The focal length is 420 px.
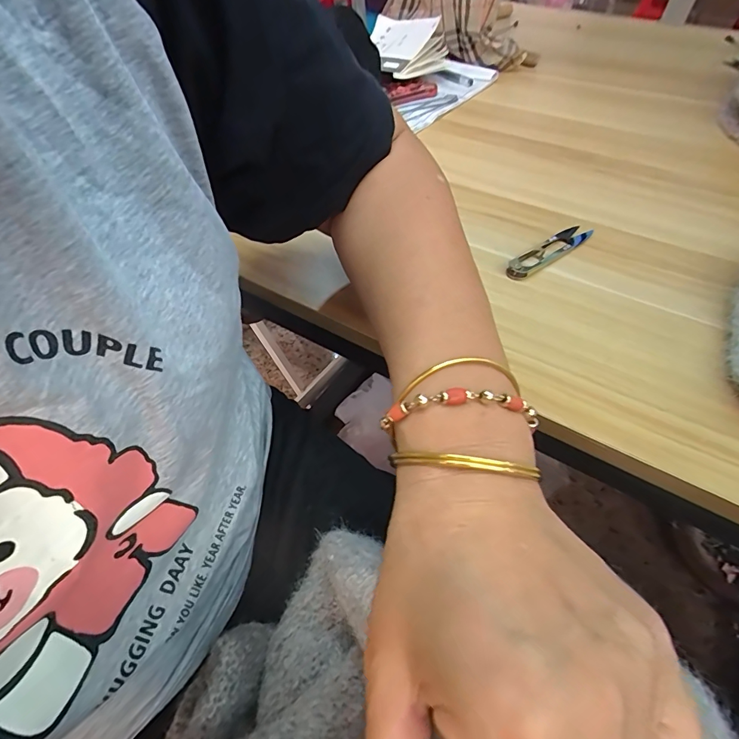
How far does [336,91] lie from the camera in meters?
0.213

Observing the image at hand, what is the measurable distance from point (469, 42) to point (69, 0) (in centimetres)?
61.7

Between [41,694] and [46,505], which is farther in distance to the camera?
[41,694]

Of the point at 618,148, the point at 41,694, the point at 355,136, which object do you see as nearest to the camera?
the point at 41,694

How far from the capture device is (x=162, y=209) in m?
0.159

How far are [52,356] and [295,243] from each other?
266 millimetres

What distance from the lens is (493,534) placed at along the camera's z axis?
0.136 m

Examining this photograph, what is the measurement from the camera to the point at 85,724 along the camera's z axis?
0.690ft

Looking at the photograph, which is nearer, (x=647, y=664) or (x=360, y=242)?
(x=647, y=664)

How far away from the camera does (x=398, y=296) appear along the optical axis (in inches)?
7.94

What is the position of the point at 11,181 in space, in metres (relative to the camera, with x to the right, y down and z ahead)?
(-0.095, -0.050, 0.113)

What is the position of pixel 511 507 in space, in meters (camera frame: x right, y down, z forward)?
(0.049, 0.047, 0.146)

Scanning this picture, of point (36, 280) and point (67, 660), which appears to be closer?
point (36, 280)

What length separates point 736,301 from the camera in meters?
0.308

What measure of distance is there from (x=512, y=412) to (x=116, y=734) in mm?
261

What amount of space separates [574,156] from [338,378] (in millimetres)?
795

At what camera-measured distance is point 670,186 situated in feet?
1.423

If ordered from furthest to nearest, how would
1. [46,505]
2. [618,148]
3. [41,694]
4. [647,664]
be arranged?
[618,148] > [41,694] > [46,505] > [647,664]

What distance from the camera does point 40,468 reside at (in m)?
0.142

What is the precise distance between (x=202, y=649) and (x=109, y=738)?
54 mm

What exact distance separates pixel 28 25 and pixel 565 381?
28.9 cm

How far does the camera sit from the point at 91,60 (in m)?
0.128

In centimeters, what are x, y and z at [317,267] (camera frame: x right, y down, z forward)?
(-4.4, -8.7, 36.5)
